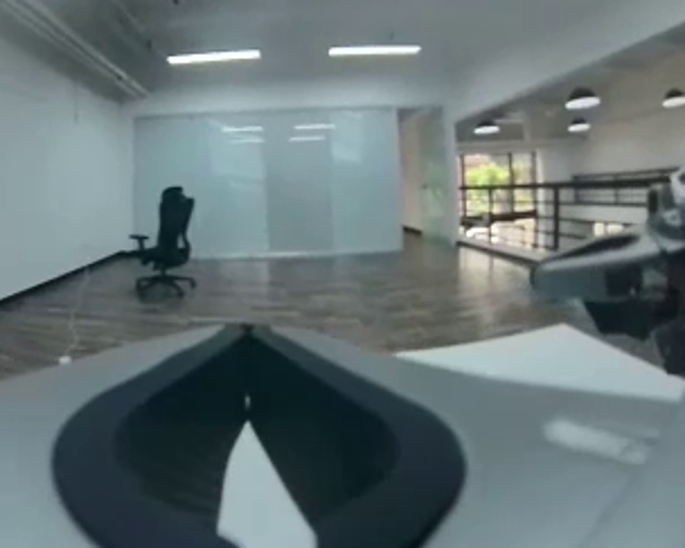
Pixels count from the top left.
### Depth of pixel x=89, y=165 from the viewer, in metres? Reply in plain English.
3.22 m or so.

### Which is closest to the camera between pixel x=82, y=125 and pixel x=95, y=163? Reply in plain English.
That would be pixel x=82, y=125.

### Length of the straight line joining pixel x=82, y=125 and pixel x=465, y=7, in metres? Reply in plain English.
roughly 5.21 m

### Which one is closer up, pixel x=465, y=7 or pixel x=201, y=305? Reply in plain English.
It's pixel x=201, y=305.

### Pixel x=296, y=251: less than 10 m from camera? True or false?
True.

